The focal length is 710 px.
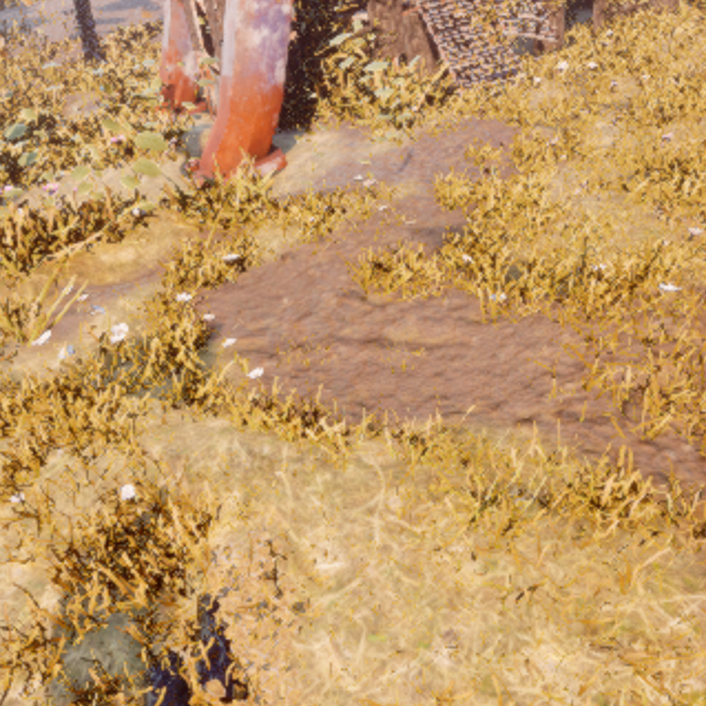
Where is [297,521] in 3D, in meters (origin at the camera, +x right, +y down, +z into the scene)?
(-0.52, 1.48, 6.14)

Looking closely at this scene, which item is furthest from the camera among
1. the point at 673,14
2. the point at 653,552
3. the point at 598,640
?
the point at 673,14

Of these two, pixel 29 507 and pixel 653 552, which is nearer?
pixel 653 552

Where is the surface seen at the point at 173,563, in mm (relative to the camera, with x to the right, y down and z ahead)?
(-1645, 1907, 6191)

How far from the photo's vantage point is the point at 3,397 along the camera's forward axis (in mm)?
8658

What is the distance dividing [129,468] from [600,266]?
6243 millimetres

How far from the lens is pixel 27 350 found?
9.80 meters

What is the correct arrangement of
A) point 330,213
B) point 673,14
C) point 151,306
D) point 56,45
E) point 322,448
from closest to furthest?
point 322,448 < point 151,306 < point 330,213 < point 673,14 < point 56,45

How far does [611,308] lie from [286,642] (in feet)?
17.8

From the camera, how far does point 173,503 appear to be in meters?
6.67

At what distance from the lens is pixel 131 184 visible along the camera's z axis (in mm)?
13150

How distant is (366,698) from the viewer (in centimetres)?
506

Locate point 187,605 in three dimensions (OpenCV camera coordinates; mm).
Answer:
(-1427, 2140, 5797)

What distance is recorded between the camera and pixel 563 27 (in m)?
21.7

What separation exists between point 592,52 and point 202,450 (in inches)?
662

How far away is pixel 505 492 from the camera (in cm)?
586

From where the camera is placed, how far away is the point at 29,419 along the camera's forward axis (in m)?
8.00

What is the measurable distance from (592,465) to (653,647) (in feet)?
6.08

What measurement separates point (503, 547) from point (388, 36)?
56.3ft

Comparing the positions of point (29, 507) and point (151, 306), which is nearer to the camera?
point (29, 507)

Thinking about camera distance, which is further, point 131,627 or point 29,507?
point 29,507

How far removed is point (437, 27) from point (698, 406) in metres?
15.6

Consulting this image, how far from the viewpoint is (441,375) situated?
28.7 ft
